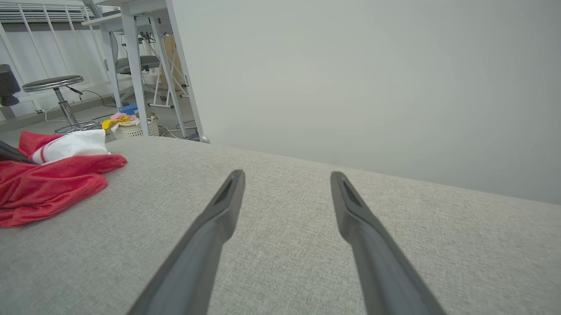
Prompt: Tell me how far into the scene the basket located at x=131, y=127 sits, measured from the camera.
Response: Around 1.325 metres

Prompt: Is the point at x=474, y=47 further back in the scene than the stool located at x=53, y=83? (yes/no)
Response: No

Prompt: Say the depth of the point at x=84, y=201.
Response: Around 0.275 metres

